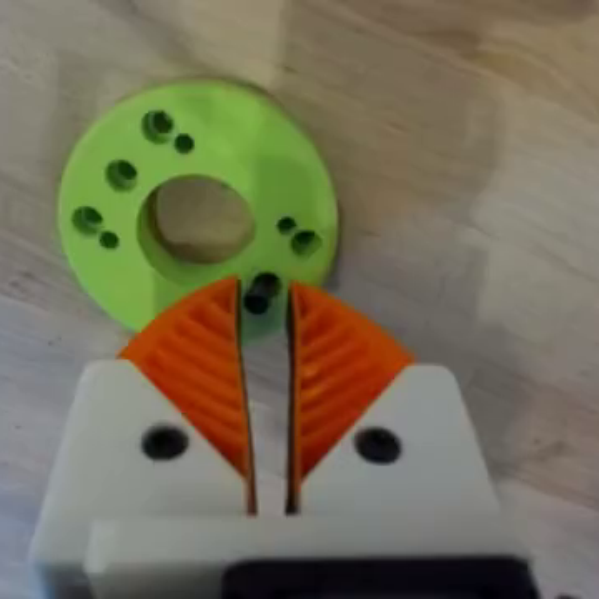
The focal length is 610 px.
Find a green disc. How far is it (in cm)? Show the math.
Pixel: (198, 127)
Opposite edges: (61, 196), (336, 217)
Size in pixels = √((336 − 61)² + (217 − 196)²) = 276 px
Actual size ≈ 8.6 cm
Distance = focal length × actual size / size in pixels = 610 × 8.6 / 276 = 19.0 cm
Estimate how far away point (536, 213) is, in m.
0.206
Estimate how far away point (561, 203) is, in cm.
20.4
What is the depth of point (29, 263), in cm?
22.1
